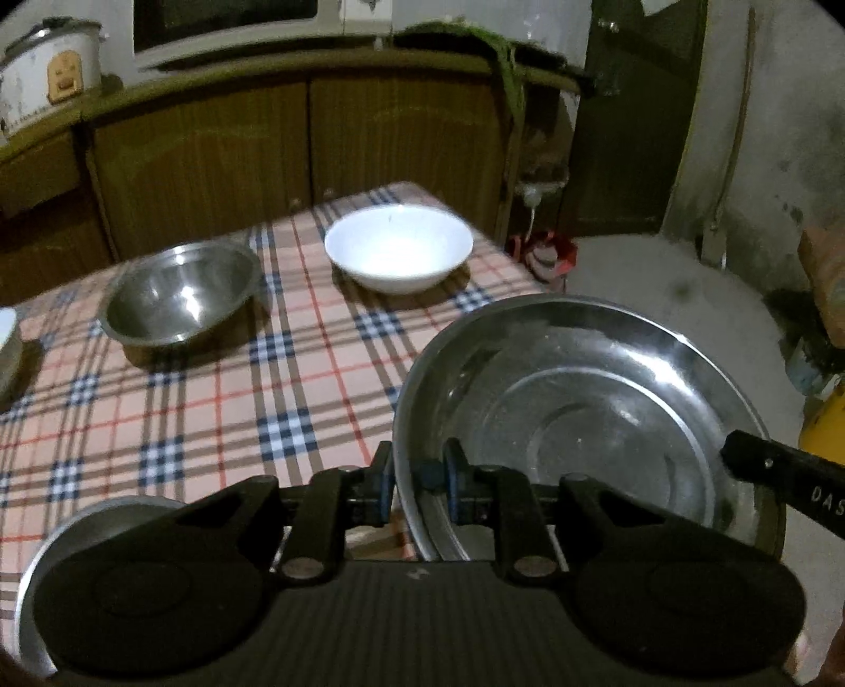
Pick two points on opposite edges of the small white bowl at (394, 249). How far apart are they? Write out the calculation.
Actual size ≈ 14.3 cm
Edges: (326, 249), (471, 249)
Apparent size = 471 - 326 = 145 px
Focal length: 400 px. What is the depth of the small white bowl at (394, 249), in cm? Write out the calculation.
Distance = focal length * actual size / apparent size = 400 * 14.3 / 145 = 39.4 cm
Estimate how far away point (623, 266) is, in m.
1.46
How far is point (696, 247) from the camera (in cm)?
177.4
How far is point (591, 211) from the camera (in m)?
1.53
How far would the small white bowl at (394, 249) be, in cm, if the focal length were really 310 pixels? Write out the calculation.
Distance = focal length * actual size / apparent size = 310 * 14.3 / 145 = 30.6 cm
